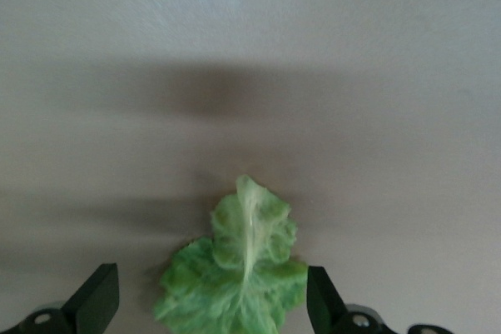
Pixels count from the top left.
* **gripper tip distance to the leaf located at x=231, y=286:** 8 cm.
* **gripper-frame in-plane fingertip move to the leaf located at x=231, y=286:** Right: 1 cm and down: 4 cm.
